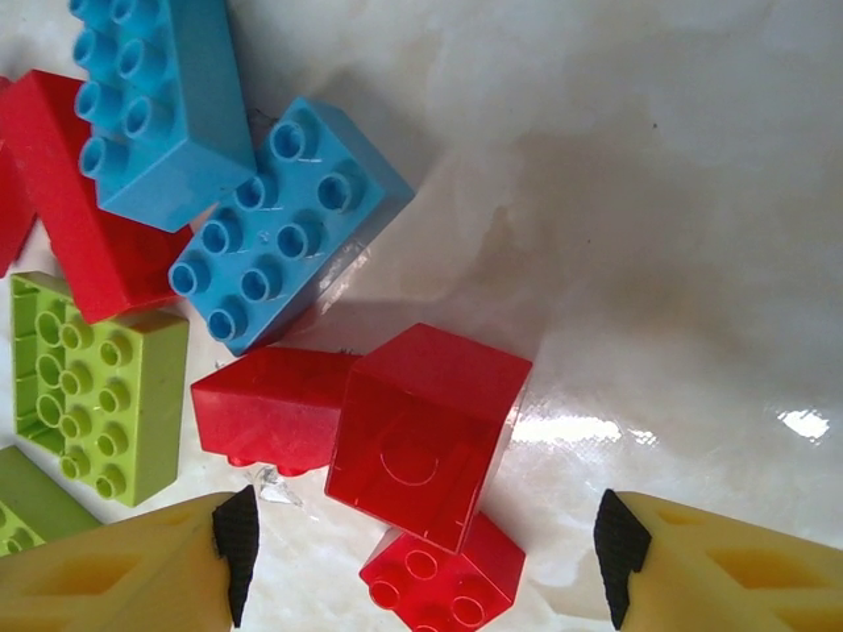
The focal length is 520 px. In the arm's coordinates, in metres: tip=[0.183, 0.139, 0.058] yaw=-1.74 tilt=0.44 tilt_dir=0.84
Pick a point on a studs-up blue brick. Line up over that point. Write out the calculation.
Studs-up blue brick: at (167, 148)
Where the gripper would land: (439, 495)
Offset right in the image ≈ -0.060 m
Offset up in the image ≈ 0.067 m
Image right, in the arm's axes = (cos(yaw), sin(yaw)) = (cos(-1.74), sin(-1.74)) = (-0.168, -0.986)
Image up, in the arm's axes = (-sin(yaw), cos(yaw)) = (0.986, -0.168)
Move = offset right · image right + offset up · image up = -0.060 · (-0.168, -0.986) + 0.067 · (0.986, -0.168) = (0.076, 0.048) m
Goal = tip + move = (0.183, 0.139) + (0.076, 0.048) = (0.259, 0.187) m
Length of the move = √(0.076² + 0.048²) = 0.090 m
Lined up before moving (within 0.02 m)? 0.090 ≥ 0.02, so no
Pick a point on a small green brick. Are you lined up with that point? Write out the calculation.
Small green brick: at (98, 387)
Where the gripper would land: (439, 495)
Offset right in the image ≈ -0.124 m
Offset up in the image ≈ -0.002 m
Image right, in the arm's axes = (cos(yaw), sin(yaw)) = (cos(-1.74), sin(-1.74)) = (-0.168, -0.986)
Image up, in the arm's axes = (-sin(yaw), cos(yaw)) = (0.986, -0.168)
Move = offset right · image right + offset up · image up = -0.124 · (-0.168, -0.986) + (-0.002) · (0.986, -0.168) = (0.019, 0.123) m
Goal = tip + move = (0.183, 0.139) + (0.019, 0.123) = (0.202, 0.262) m
Length of the move = √(0.019² + 0.123²) = 0.124 m
Lined up (within 0.02 m)? 0.124 ≥ 0.02, so no
